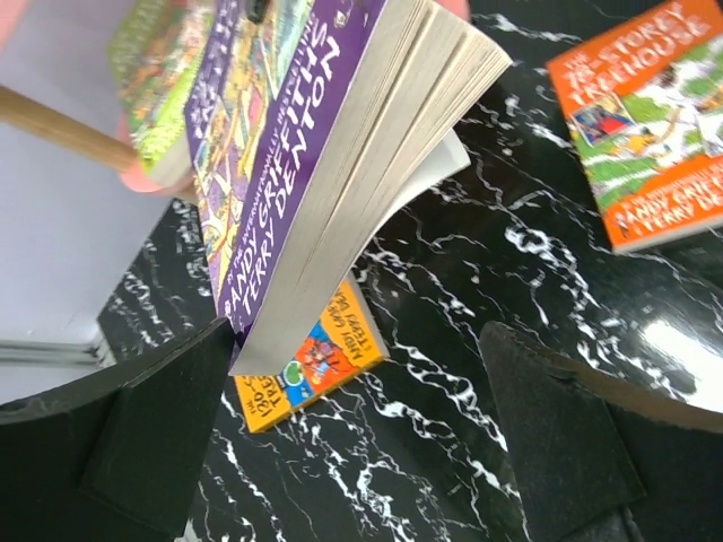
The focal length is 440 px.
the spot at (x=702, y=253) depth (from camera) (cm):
34.8
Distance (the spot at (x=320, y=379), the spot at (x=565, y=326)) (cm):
25.6
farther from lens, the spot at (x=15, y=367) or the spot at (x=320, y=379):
spot at (x=15, y=367)
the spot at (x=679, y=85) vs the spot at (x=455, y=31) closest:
spot at (x=455, y=31)
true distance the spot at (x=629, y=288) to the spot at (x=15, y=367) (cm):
85.9
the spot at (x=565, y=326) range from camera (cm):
38.8
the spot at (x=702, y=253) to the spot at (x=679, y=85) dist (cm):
14.0
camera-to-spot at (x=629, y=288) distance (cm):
36.9
